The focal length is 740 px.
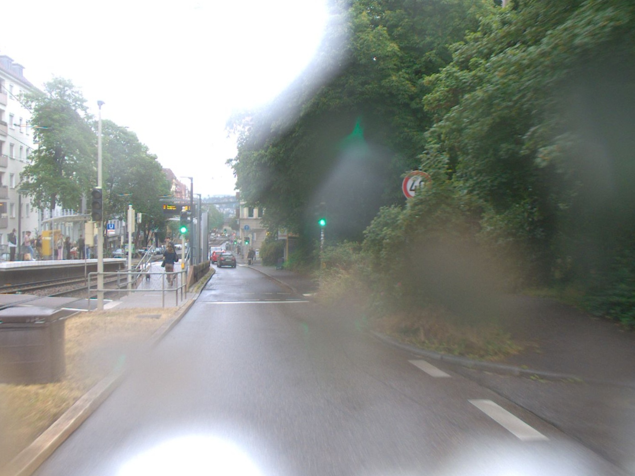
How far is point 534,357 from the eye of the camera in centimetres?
961

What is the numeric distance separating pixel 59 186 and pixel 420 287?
201 ft

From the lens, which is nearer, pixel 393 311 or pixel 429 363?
pixel 429 363

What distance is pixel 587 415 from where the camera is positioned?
6.96 metres

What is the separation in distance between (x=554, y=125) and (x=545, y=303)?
6157 mm

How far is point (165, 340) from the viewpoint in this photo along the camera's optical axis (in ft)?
41.7

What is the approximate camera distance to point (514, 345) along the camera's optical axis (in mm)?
10058

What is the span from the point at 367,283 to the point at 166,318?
470 cm

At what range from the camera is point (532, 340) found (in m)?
10.6

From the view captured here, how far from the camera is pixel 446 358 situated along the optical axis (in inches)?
412

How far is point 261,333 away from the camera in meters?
14.4

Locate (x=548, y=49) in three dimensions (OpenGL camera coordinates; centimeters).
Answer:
(266, 207, -872)

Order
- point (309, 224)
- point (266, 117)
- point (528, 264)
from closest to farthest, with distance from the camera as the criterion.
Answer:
point (528, 264) < point (266, 117) < point (309, 224)

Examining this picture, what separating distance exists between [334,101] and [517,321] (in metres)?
16.8

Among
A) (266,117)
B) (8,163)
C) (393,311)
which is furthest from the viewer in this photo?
(8,163)

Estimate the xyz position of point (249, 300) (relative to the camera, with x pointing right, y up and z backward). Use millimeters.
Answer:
(-2365, -2067, -25761)

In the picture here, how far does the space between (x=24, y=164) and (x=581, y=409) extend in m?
76.1

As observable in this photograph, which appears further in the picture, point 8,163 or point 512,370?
point 8,163

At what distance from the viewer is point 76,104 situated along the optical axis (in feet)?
229

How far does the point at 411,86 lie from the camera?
97.6 feet

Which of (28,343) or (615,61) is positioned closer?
(28,343)

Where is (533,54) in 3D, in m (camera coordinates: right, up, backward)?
(2.59, 2.10, -9.07)

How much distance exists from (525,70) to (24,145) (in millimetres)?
74267
